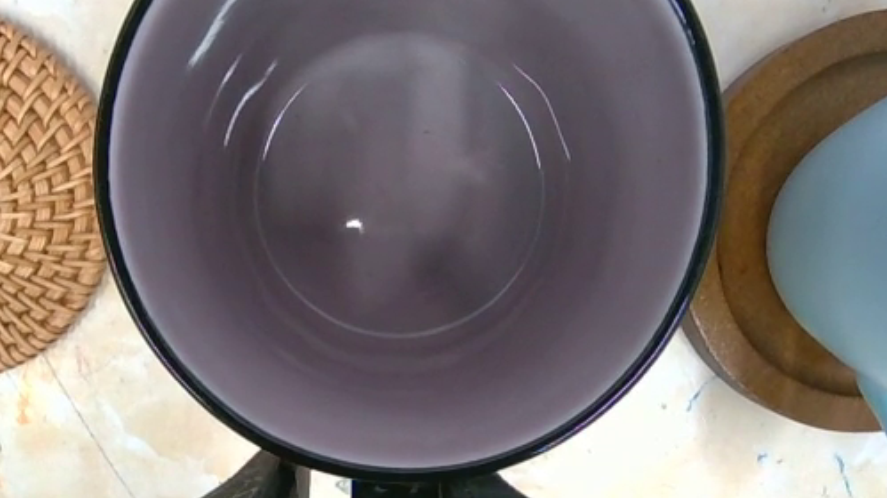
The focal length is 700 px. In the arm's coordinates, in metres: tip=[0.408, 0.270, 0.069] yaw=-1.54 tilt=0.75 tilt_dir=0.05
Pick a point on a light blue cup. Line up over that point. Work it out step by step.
Light blue cup: at (863, 221)
Where the gripper would land: (370, 438)
Error right in the image ~ 0.096 m
Error up in the image ~ 0.047 m
Image right, in the arm's axes = (cos(yaw), sin(yaw)) = (cos(-1.54), sin(-1.54)) = (0.031, -1.000)
Image up, in the arm's axes = (-sin(yaw), cos(yaw)) = (1.000, 0.031)
Move = error right * image right + error up * image up = 0.096 * (0.031, -1.000) + 0.047 * (1.000, 0.031) = (0.050, -0.095) m
New position = tip + move = (0.408, 0.270) + (0.050, -0.095) = (0.458, 0.175) m
Length of the move = sqrt(0.050**2 + (-0.095)**2) = 0.107 m
Lined up already (within 0.02 m)? 0.107 >= 0.02, so no
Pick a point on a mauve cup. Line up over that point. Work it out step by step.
Mauve cup: at (409, 146)
Where the gripper would land: (370, 438)
Error right in the image ~ 0.008 m
Error up in the image ~ 0.063 m
Image right, in the arm's axes = (cos(yaw), sin(yaw)) = (cos(-1.54), sin(-1.54)) = (0.031, -1.000)
Image up, in the arm's axes = (-sin(yaw), cos(yaw)) = (1.000, 0.031)
Move = error right * image right + error up * image up = 0.008 * (0.031, -1.000) + 0.063 * (1.000, 0.031) = (0.063, -0.006) m
New position = tip + move = (0.408, 0.270) + (0.063, -0.006) = (0.471, 0.264) m
Length of the move = sqrt(0.063**2 + (-0.006)**2) = 0.063 m
Lined up already (within 0.02 m)? 0.063 >= 0.02, so no
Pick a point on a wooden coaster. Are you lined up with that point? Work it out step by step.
Wooden coaster: at (836, 72)
Where the gripper would land: (370, 438)
Error right in the image ~ 0.116 m
Error up in the image ~ 0.087 m
Image right, in the arm's axes = (cos(yaw), sin(yaw)) = (cos(-1.54), sin(-1.54)) = (0.031, -1.000)
Image up, in the arm's axes = (-sin(yaw), cos(yaw)) = (1.000, 0.031)
Move = error right * image right + error up * image up = 0.116 * (0.031, -1.000) + 0.087 * (1.000, 0.031) = (0.091, -0.113) m
New position = tip + move = (0.408, 0.270) + (0.091, -0.113) = (0.499, 0.157) m
Length of the move = sqrt(0.091**2 + (-0.113)**2) = 0.145 m
Lined up (within 0.02 m)? 0.145 >= 0.02, so no
